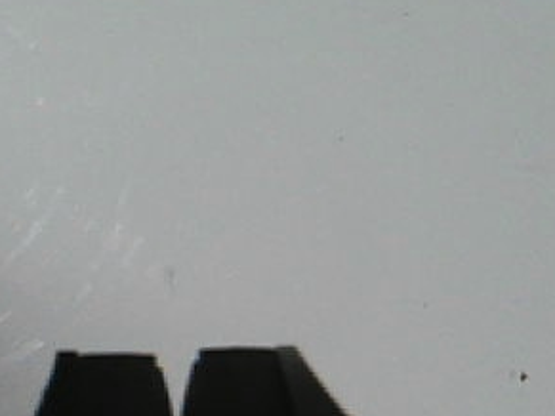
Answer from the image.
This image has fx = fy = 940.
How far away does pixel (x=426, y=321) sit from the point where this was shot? Around 40.4 cm.
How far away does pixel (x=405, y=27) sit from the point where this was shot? Around 46.8 cm.
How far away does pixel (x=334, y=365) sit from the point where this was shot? Around 38.5 cm.
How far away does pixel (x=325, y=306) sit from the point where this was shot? Around 39.4 cm.
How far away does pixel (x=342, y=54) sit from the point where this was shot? Around 45.0 cm.
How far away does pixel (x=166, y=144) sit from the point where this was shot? Around 40.4 cm.
